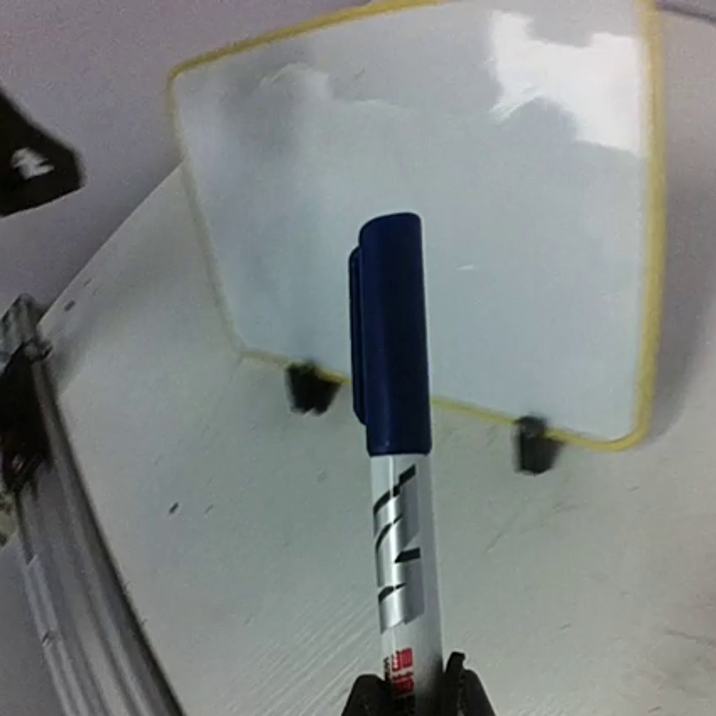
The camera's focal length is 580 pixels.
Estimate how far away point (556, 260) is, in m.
0.237
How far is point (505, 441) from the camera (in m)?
0.329
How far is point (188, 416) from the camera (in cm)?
44.6
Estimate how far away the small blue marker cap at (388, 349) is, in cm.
10.1
